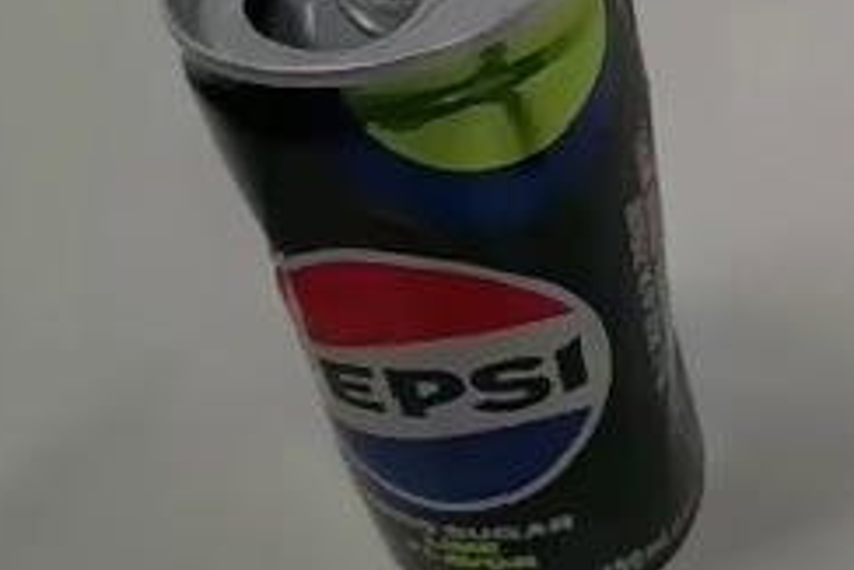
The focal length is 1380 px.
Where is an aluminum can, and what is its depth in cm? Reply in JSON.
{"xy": [442, 215], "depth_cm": 14.8}
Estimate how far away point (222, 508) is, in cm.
22.7
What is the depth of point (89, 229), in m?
0.292
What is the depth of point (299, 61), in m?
0.141
